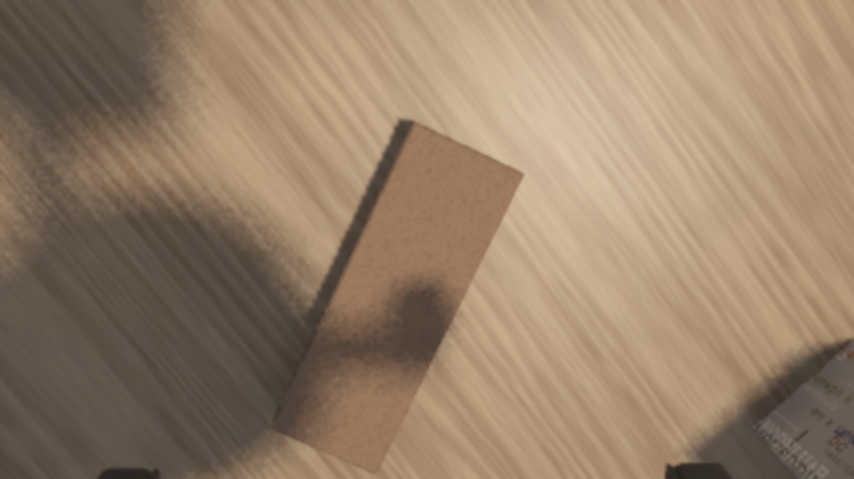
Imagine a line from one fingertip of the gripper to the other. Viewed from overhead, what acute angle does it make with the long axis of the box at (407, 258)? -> 64 degrees
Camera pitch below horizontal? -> 80 degrees
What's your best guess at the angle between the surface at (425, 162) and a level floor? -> 0 degrees
